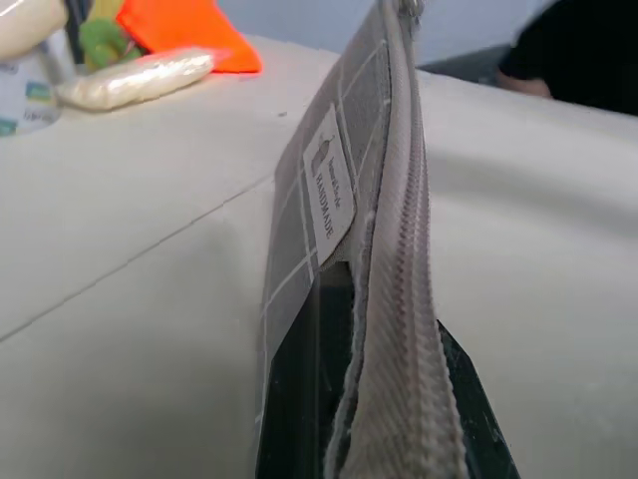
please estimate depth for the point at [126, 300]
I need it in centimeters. 19.7 cm
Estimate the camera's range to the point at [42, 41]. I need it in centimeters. 36.0 cm
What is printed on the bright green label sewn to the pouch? The label is white; it reads "HANDMADE".
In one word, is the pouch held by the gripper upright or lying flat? Upright
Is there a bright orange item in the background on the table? Yes, there is.
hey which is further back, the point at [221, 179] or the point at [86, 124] the point at [86, 124]
